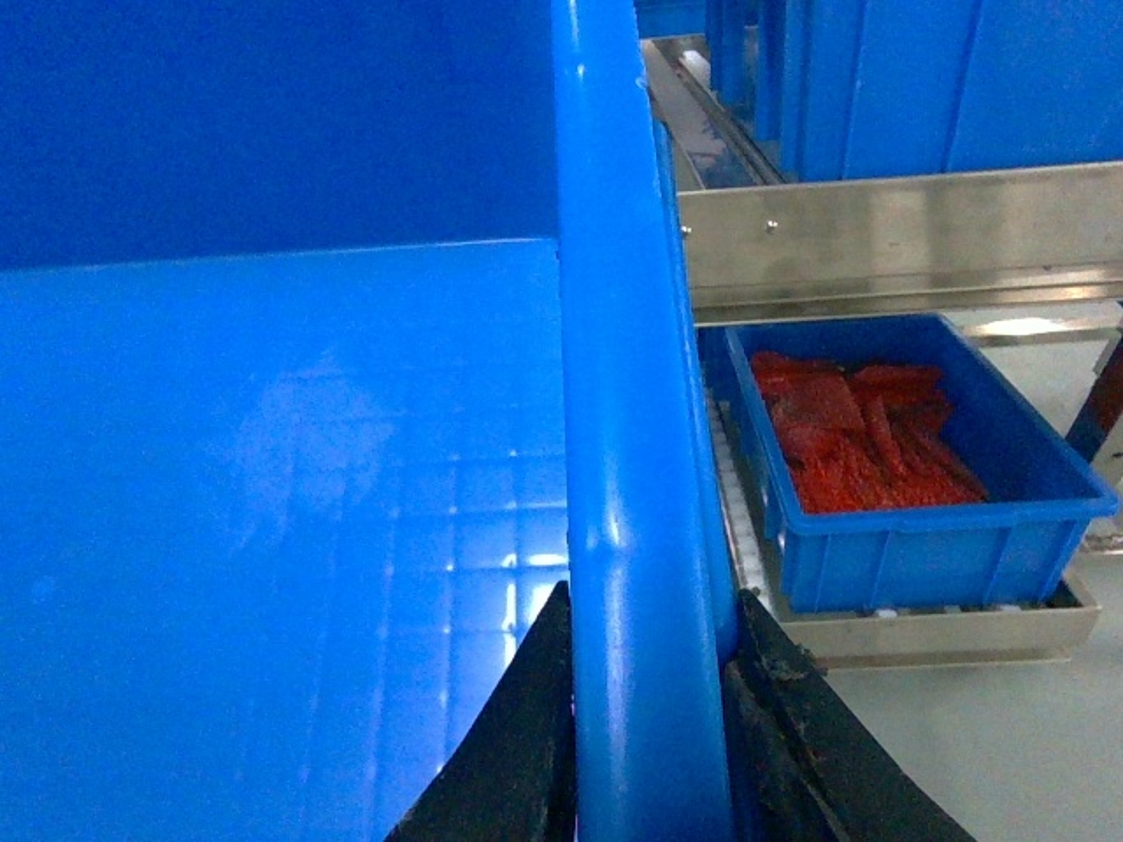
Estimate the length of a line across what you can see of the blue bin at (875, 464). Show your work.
Actual size: about 38.3 cm
Edge pixels: (753, 472), (1073, 452)
Size in pixels = sqrt((1073 - 753)^2 + (472 - 452)^2) = 321 px
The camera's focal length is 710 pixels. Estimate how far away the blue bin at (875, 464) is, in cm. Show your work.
Depth = focal length * actual size / size in pixels = 710 * 38.3 / 321 = 84.7 cm
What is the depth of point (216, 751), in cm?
22.2
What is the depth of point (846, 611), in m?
0.921
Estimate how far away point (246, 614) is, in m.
0.242
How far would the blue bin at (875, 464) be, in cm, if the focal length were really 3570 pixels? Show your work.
Depth = focal length * actual size / size in pixels = 3570 * 38.3 / 321 = 426.0 cm
